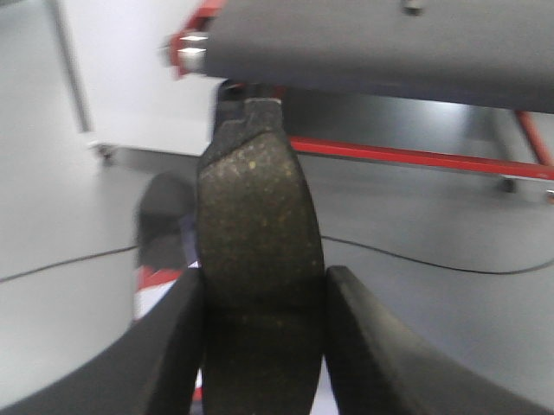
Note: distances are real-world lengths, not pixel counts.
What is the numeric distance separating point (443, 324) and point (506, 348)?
17.7 centimetres

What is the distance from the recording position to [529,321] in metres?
1.31

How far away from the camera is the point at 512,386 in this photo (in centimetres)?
115.1

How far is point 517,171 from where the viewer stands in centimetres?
167.0

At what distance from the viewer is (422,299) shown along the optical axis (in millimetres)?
1362

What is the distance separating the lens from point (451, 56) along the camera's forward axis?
858mm

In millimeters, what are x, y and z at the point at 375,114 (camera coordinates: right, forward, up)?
(530, 2065, 361)

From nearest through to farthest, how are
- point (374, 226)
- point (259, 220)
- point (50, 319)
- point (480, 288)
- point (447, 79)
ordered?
point (259, 220) → point (447, 79) → point (50, 319) → point (480, 288) → point (374, 226)

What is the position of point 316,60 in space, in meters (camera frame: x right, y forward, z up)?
(0.104, 0.872, 0.262)

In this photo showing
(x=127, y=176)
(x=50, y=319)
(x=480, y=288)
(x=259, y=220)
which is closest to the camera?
(x=259, y=220)

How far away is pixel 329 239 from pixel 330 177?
351 mm

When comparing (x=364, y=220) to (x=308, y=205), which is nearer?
(x=308, y=205)

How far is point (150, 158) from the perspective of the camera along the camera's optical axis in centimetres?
187.3

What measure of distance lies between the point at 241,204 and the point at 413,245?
152.0 cm

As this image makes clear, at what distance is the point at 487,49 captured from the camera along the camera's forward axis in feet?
2.87

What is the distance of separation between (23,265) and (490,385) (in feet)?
5.37

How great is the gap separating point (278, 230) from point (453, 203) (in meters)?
1.74

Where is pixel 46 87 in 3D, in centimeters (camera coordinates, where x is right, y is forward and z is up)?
(-119.2, 234.5, 55.3)

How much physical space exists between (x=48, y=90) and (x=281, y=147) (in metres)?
2.55

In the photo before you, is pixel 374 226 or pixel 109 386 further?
pixel 374 226

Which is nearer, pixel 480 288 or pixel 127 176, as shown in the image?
pixel 480 288

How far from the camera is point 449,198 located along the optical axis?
1711 mm

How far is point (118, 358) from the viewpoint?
3.23 inches
